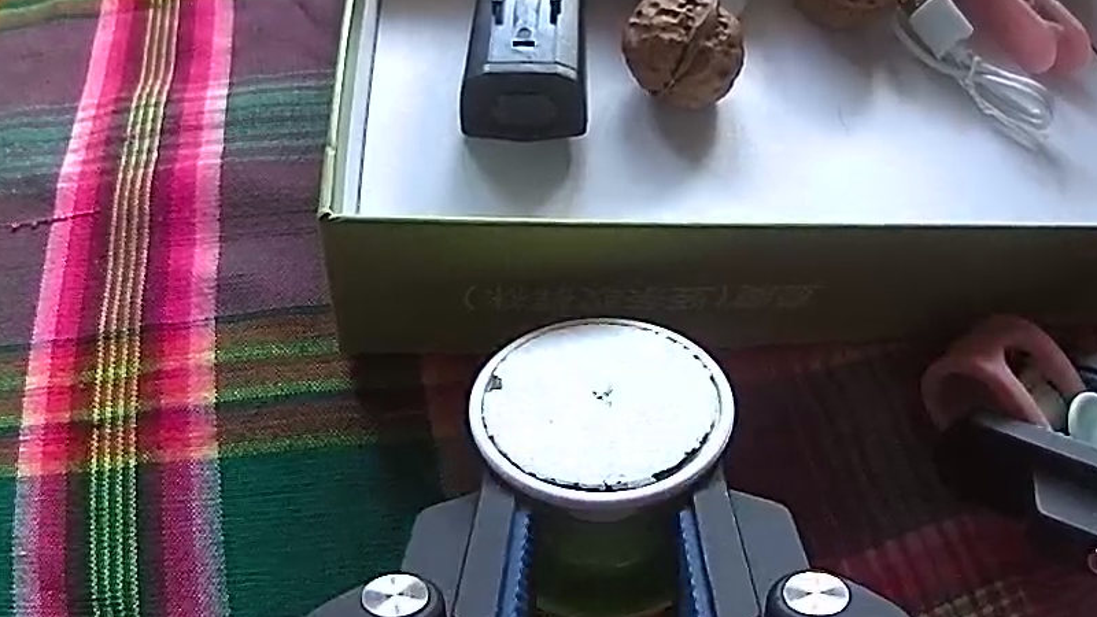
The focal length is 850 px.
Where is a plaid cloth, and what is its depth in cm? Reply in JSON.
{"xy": [52, 383], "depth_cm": 12.8}
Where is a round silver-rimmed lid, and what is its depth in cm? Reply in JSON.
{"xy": [601, 406], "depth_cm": 10.4}
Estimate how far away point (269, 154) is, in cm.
17.1
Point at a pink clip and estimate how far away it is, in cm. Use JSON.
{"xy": [1033, 13], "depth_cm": 22.9}
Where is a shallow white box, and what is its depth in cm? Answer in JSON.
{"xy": [738, 294], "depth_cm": 14.0}
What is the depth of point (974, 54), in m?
0.237
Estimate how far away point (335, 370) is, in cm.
14.1
